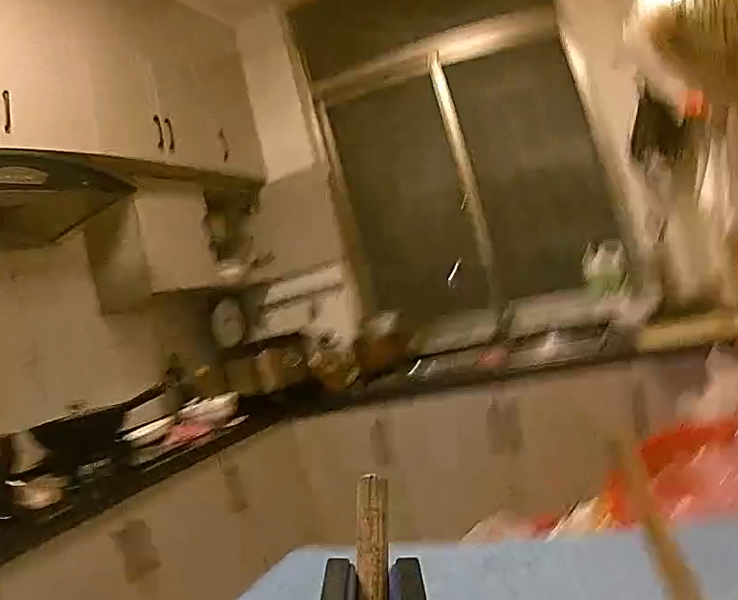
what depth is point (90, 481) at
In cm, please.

Approximately 120.9cm.

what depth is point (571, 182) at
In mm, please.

The depth is 2058mm.

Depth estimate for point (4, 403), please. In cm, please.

Roughly 141.7cm.

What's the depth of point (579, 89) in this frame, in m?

I'd estimate 1.991m.

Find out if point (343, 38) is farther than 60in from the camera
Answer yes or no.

yes

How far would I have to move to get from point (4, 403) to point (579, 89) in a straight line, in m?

Close to 2.283m.

